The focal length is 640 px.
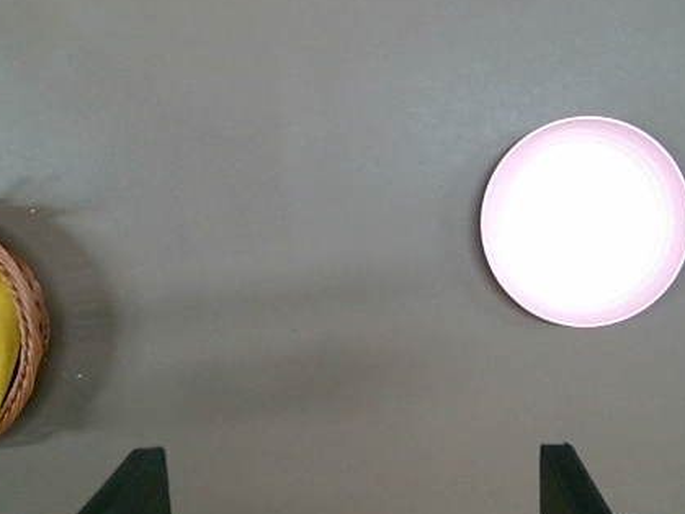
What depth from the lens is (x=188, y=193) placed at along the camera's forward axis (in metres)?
0.64

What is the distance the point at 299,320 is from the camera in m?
0.64

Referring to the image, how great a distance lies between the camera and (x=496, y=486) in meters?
0.63

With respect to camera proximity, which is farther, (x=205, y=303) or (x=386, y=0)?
(x=205, y=303)

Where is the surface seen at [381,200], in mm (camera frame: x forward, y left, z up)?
(615, -39, 55)

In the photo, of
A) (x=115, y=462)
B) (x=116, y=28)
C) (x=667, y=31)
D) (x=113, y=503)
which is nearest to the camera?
(x=113, y=503)

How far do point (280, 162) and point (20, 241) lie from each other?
0.28 m

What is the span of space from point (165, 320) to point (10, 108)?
26.0cm

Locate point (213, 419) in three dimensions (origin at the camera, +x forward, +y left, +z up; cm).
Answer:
(65.7, 12.8, -16.3)

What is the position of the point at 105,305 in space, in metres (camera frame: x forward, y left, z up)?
(0.658, 0.236, -0.048)

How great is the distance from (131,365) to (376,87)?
37.0cm

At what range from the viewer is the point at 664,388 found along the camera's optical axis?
1.974 ft

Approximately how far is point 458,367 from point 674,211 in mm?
256

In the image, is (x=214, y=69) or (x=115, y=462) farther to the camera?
(x=115, y=462)

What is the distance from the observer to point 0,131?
2.139 ft

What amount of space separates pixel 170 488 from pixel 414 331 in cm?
29.7

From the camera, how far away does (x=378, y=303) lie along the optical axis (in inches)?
24.64

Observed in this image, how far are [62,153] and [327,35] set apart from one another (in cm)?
28.8

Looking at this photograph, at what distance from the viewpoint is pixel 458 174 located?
604 millimetres

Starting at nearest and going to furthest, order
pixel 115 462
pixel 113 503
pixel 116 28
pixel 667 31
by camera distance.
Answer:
pixel 113 503, pixel 667 31, pixel 116 28, pixel 115 462

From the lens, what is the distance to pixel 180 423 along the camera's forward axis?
66.1 centimetres

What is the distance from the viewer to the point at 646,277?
58.1 cm

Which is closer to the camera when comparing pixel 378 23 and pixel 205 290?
pixel 378 23
